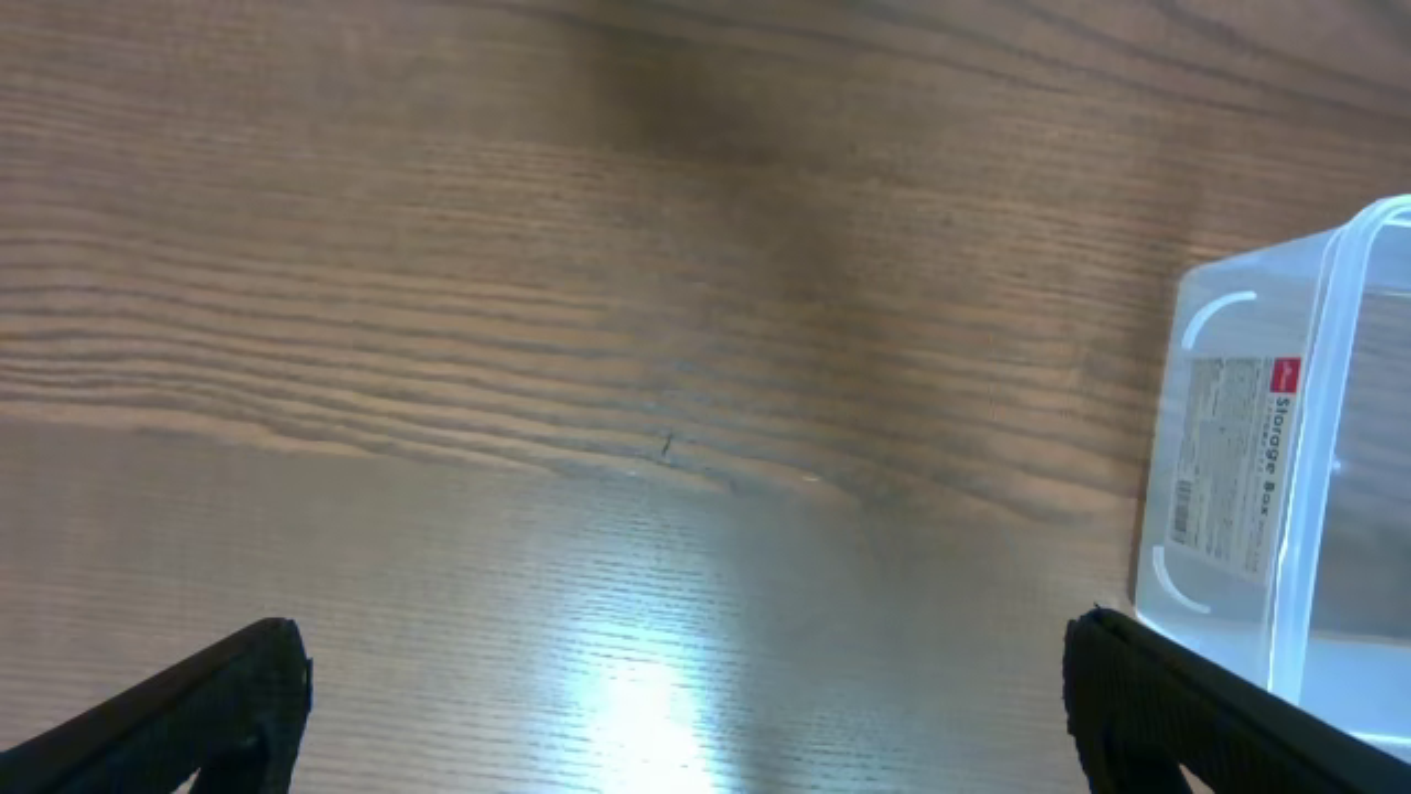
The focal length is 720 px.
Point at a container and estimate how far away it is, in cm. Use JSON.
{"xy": [1275, 521], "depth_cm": 22.7}
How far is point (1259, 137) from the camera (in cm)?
31.6
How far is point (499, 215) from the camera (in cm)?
31.2
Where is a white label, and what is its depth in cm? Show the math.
Pixel: (1237, 444)
Edges: (1218, 566), (1249, 359)
Span in the image = sqrt((1249 - 1218)**2 + (566 - 359)**2) = 209 px
Actual span ~ 7.6 cm
Depth = focal length * actual span / span in the image = 720 * 7.6 / 209 = 26.2 cm
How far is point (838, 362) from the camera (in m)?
0.32
